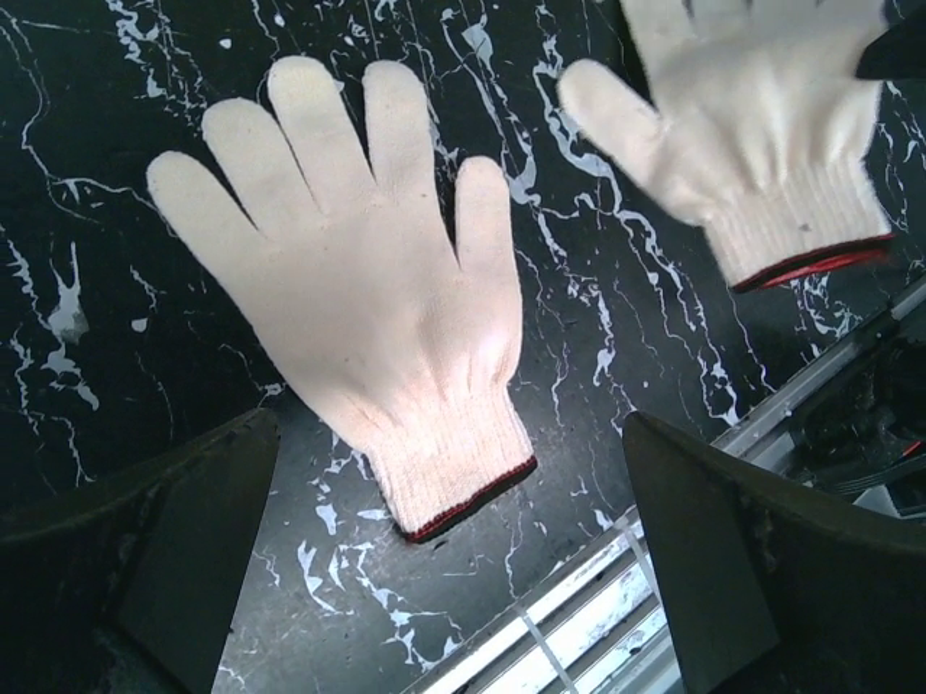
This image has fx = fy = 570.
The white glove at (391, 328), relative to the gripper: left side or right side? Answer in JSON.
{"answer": "left"}
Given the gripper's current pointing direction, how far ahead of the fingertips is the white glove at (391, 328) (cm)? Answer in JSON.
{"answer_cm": 9.2}
